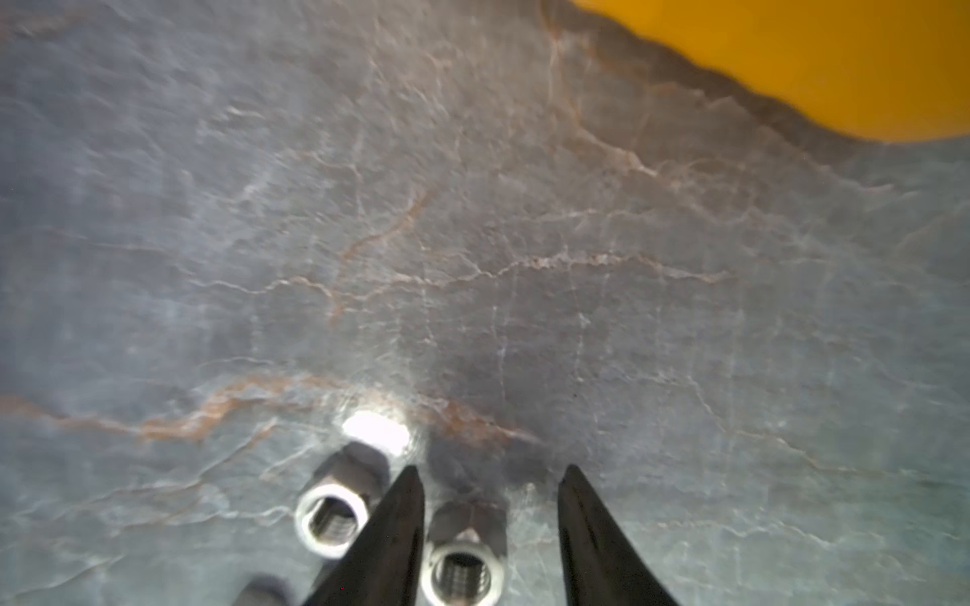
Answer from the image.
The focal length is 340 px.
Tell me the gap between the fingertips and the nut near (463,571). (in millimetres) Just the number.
28
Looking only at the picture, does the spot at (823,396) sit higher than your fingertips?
yes
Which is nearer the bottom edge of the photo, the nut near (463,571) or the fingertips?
the nut near (463,571)
